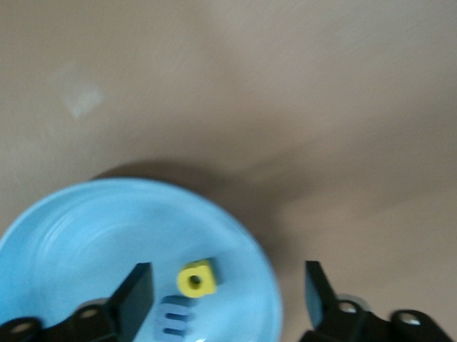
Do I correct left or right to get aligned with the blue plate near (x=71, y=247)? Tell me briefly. Left, no doubt.
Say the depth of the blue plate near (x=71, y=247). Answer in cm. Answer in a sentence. Its depth is about 21.7 cm.
